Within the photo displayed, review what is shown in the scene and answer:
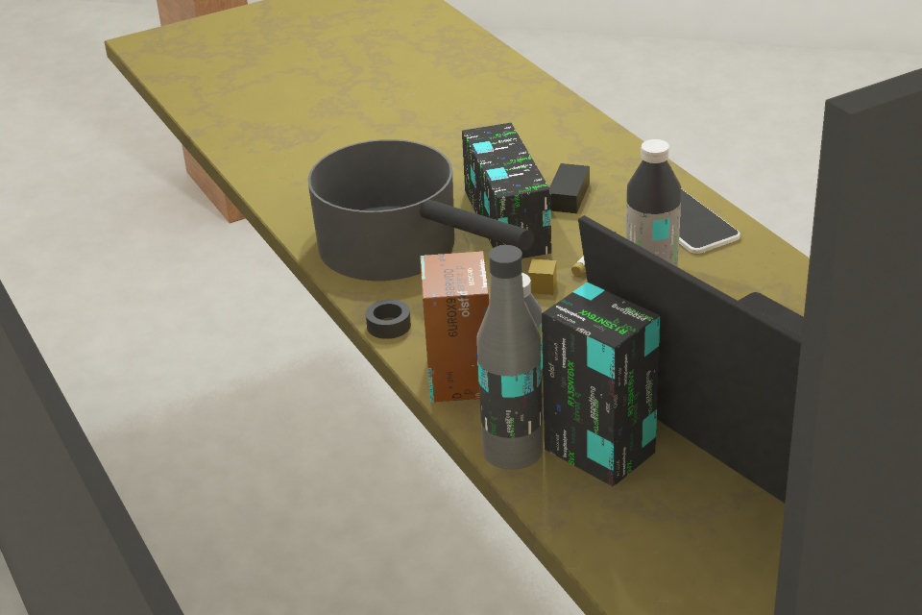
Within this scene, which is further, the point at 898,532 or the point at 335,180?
the point at 335,180

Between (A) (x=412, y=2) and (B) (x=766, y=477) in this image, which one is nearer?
(B) (x=766, y=477)

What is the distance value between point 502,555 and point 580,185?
0.984 m

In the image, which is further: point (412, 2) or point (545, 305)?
point (412, 2)

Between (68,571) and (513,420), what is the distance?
0.547 meters

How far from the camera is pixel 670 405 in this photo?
1.478 metres

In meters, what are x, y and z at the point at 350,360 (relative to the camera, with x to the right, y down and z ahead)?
(-0.231, 0.111, 3.134)

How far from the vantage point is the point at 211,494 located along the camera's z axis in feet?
9.229

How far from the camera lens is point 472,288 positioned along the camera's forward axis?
1.493m

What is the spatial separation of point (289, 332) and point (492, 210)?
1.534 m

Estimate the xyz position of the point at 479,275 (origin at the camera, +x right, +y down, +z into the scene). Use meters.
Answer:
(0.019, -0.032, 1.512)

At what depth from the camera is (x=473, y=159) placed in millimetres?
1819

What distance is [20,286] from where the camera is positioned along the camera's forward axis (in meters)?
3.426

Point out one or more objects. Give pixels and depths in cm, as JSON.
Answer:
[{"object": "box", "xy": [453, 322], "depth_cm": 150.2}]

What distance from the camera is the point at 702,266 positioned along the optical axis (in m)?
1.741

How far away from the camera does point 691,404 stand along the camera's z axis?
1.446 m

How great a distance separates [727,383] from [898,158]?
1.881ft

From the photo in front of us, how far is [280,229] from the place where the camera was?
185.4 centimetres
